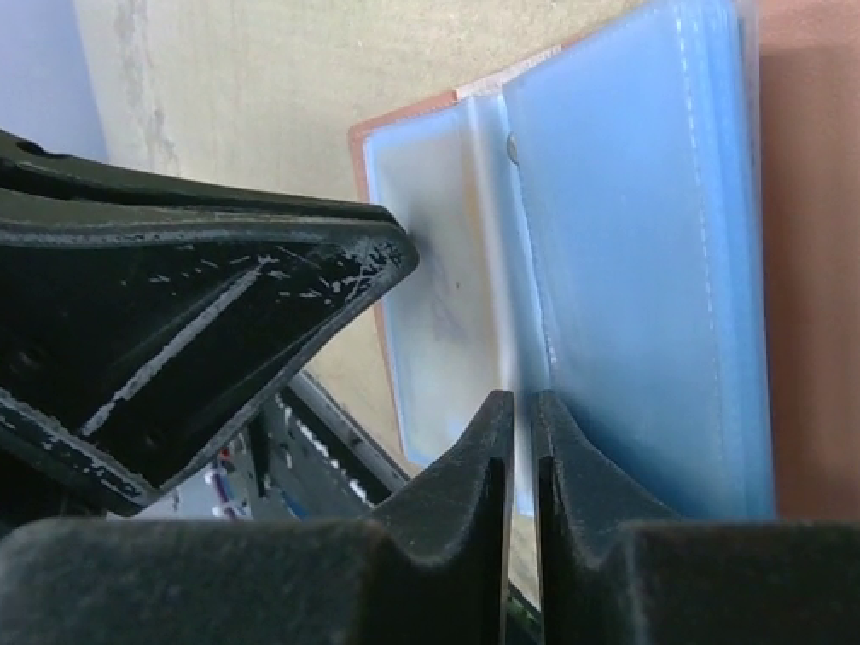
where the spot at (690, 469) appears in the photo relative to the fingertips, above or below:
below
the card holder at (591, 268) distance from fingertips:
4.3 cm
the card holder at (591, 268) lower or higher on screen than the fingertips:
higher
